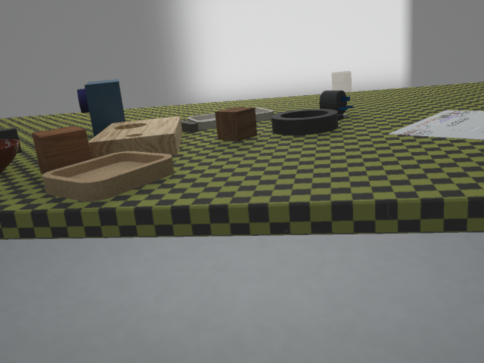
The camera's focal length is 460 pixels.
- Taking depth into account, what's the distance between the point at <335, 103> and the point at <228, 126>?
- 22.8 centimeters
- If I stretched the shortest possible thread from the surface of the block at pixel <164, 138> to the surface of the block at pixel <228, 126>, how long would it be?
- 5.9 centimeters
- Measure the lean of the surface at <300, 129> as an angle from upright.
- 0 deg
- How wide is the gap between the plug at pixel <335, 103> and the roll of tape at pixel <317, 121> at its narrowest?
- 5.9 centimeters
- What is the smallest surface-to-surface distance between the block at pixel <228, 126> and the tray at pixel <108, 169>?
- 16.1 centimeters
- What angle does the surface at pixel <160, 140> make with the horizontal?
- 90 deg
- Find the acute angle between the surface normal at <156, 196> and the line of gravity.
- 0 deg
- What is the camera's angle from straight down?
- 74 deg
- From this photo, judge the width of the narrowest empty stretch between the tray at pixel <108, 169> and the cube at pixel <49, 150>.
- 2.0 centimeters
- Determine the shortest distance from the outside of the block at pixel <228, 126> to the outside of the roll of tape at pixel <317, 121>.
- 2.7 centimeters
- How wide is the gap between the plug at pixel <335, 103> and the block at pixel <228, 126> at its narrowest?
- 17.7 centimeters
